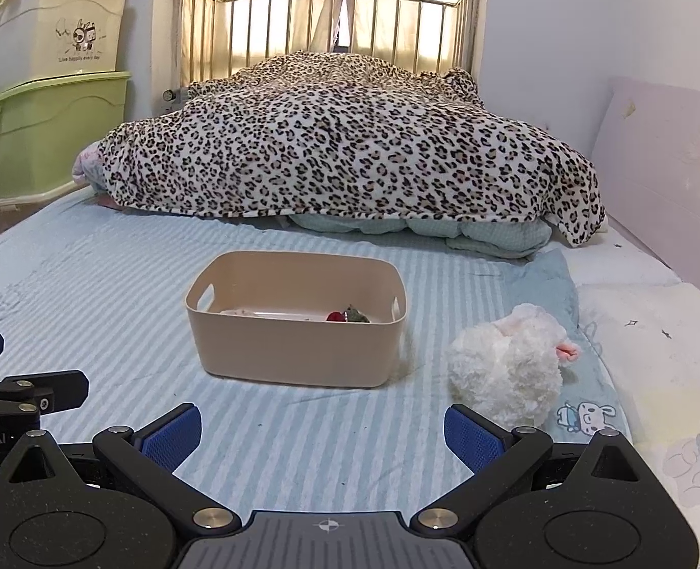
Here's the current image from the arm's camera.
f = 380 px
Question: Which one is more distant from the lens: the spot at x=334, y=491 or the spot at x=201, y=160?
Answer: The spot at x=201, y=160

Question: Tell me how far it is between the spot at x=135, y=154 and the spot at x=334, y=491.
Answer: 1075 mm

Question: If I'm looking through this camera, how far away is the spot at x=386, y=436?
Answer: 452 mm

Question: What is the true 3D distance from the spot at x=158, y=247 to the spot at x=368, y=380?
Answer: 643 mm

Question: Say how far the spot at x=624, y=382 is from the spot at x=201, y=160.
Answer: 1104 mm

